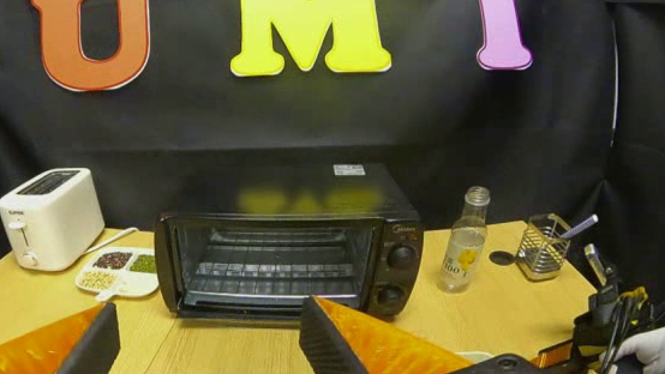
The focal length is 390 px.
depth of the spot at (118,78)
(in inches) Reply in plain English.
It's about 26.9in away.
Does the spot at (426,112) or the black electric oven @ (276,252) sit farther from the camera? Reply in plain English.
My answer is the spot at (426,112).
What is the depth value of the white toaster @ (48,216) in inches? Reply in plain English.
Depth: 19.2in.
Estimate the distance from the camera to the spot at (520,1). (in inches) Reply in plain English.
30.0in from the camera.
Tell me the distance from the camera to the spot at (255,68). (in inches) Reply in plain English.
Roughly 29.5in from the viewpoint.
Report the depth value at the spot at (361,104). (in inches) Reply in plain English.
Depth: 31.4in.
Give me the depth of the spot at (67,12). (in inches) Reply in plain English.
I'd estimate 23.6in.
Can you tell how far the spot at (237,77) is from the camera in inches? Reply in plain English.
Maybe 29.2in.
